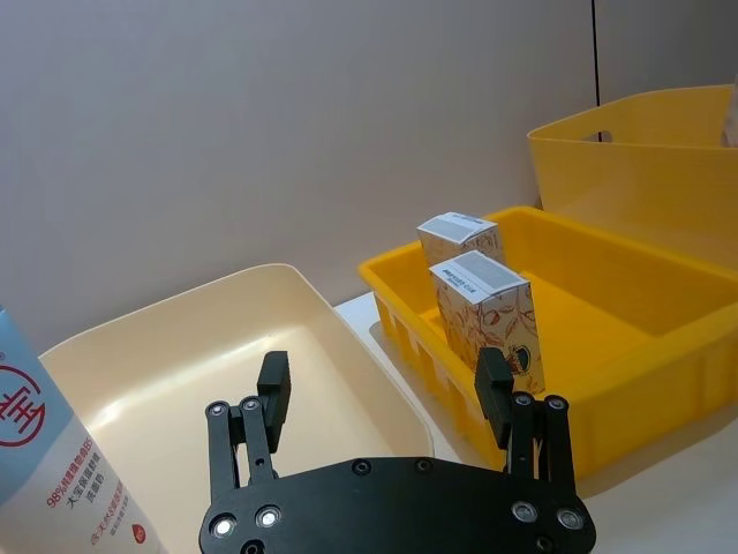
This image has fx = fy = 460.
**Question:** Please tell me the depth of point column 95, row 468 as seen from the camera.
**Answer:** 22.3cm.

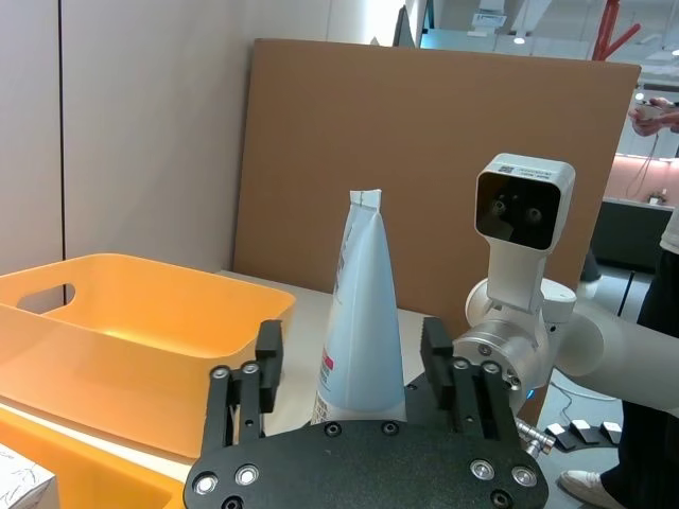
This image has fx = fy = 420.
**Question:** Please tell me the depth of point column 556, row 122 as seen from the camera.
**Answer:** 72.8cm.

